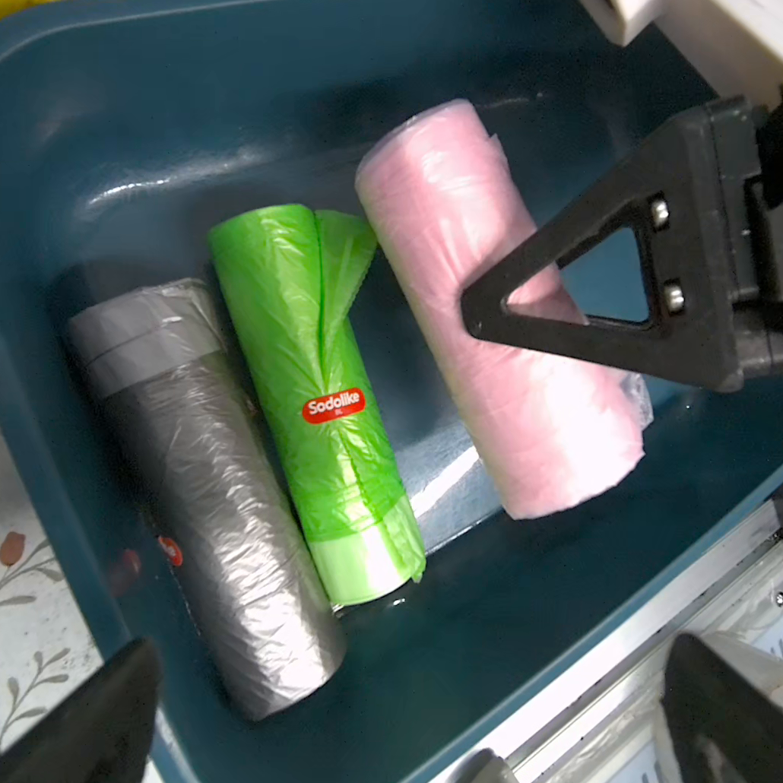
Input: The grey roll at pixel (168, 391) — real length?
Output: 144 millimetres
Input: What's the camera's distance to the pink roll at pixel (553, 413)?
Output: 163 millimetres
